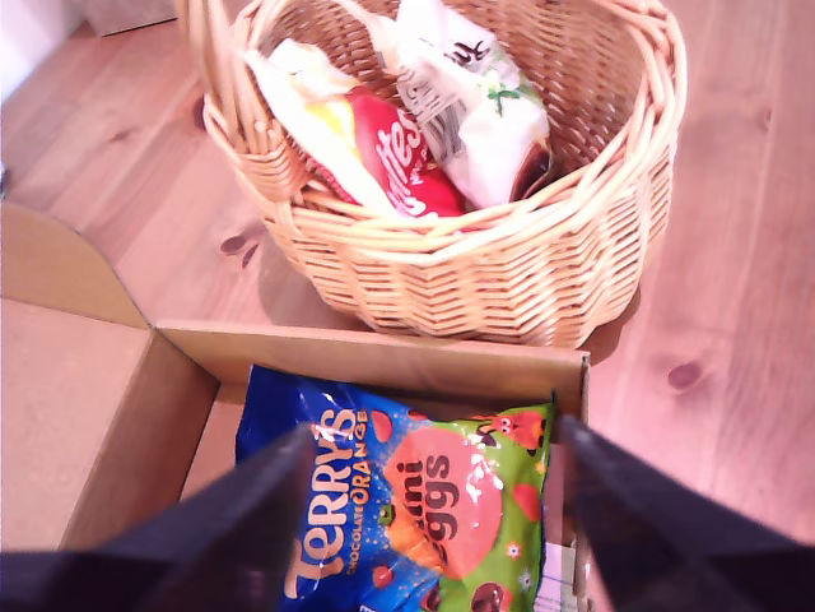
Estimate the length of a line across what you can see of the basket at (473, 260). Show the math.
True size: about 17.9 cm
Edge pixels: (237, 174), (673, 174)
Size in pixels = 673 - 237 = 436 px
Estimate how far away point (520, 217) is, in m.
0.197
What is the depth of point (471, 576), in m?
0.219
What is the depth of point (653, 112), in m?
0.211
